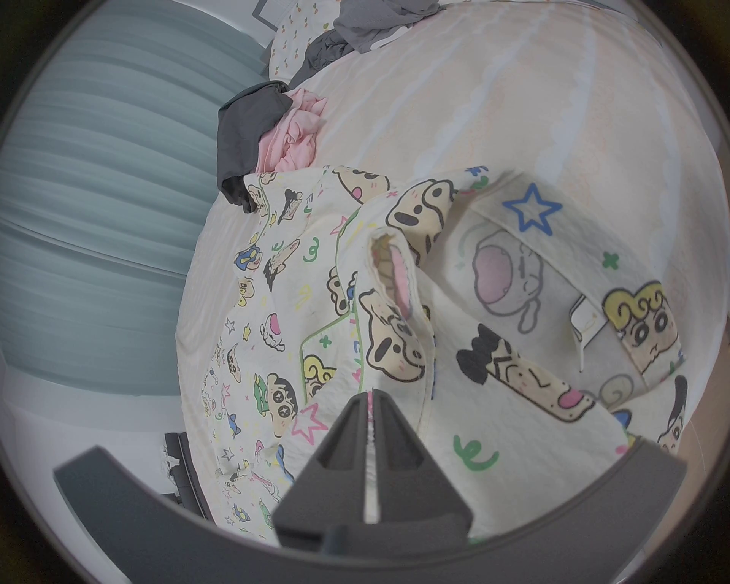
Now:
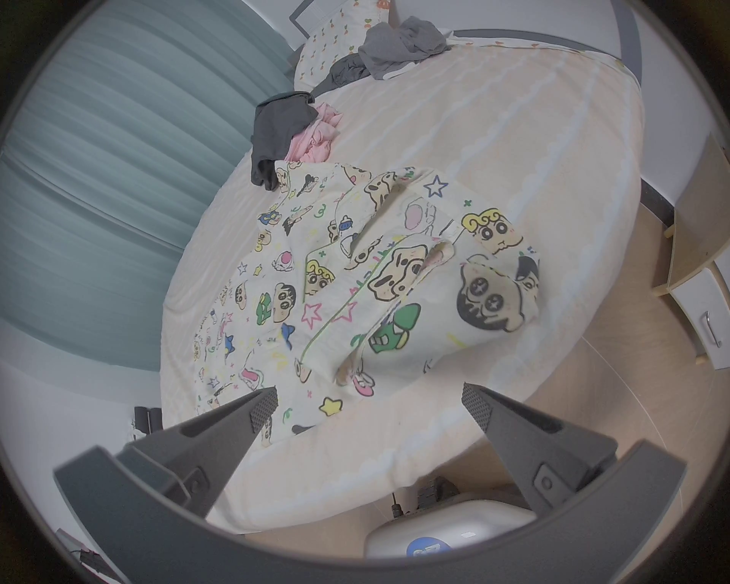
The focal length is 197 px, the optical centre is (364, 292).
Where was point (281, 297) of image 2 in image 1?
[276, 397]
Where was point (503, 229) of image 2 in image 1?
[662, 325]
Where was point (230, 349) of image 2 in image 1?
[236, 430]
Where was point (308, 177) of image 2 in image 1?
[288, 193]
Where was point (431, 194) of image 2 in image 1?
[525, 225]
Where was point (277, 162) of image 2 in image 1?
[247, 177]
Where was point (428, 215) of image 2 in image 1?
[526, 274]
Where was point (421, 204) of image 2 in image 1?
[508, 247]
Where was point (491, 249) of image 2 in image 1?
[640, 363]
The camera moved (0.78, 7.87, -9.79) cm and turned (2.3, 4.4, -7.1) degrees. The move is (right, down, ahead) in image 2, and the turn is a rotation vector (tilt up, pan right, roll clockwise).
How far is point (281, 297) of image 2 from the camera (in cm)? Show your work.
Same point in image 1: (276, 397)
Lens distortion: too large to triangulate
Depth ≈ 23.5 cm
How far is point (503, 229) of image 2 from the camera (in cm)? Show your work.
Same point in image 1: (662, 325)
Lens distortion: too large to triangulate
Depth ≈ 13.3 cm
